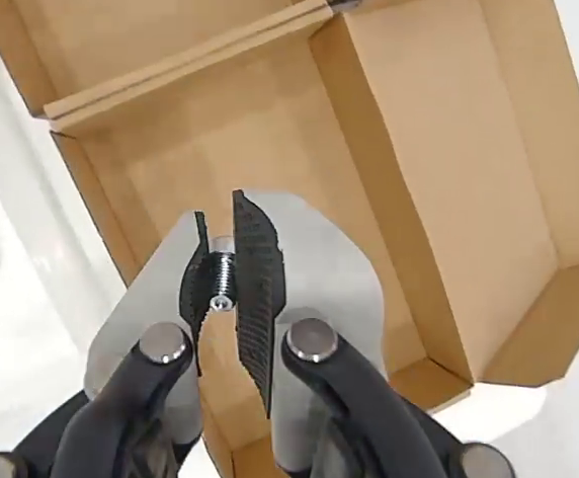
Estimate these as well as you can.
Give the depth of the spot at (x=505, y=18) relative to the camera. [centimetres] Around 46.3 cm.
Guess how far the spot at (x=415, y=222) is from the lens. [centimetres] Close to 37.6 cm.
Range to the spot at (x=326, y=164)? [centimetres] Its depth is about 41.6 cm.
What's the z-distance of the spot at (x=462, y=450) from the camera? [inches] Roughly 3.0 in.
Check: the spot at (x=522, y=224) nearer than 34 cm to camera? No
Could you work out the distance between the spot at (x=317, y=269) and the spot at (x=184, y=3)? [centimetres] About 33.9 cm, straight-line.
